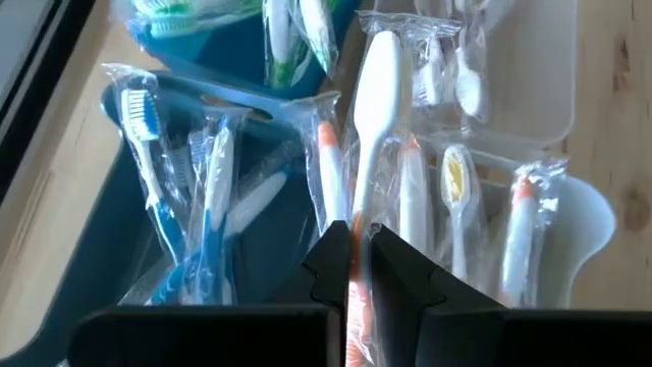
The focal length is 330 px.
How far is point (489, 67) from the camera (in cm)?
26.6
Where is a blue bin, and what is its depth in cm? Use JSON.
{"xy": [218, 55], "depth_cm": 21.8}
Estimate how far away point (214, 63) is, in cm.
21.6
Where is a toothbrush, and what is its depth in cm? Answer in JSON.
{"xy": [141, 122], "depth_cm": 18.5}
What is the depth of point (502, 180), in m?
0.171
